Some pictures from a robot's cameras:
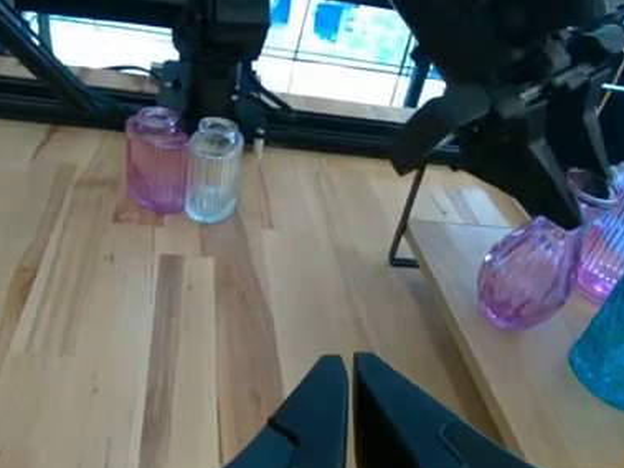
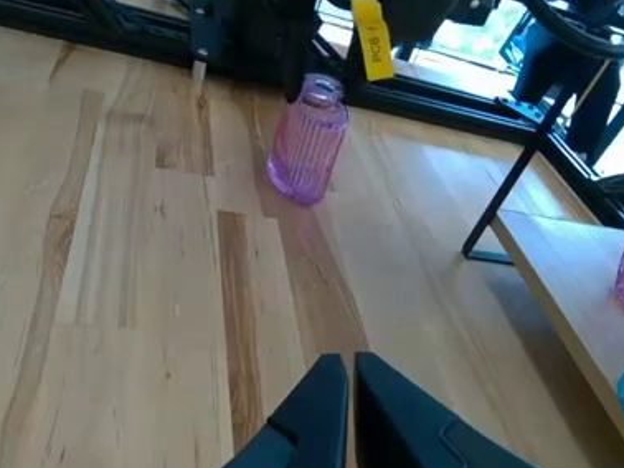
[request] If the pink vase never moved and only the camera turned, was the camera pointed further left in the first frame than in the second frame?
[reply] No.
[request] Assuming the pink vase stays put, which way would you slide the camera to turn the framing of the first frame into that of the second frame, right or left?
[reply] Left.
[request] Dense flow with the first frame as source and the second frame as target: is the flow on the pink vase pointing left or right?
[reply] Right.
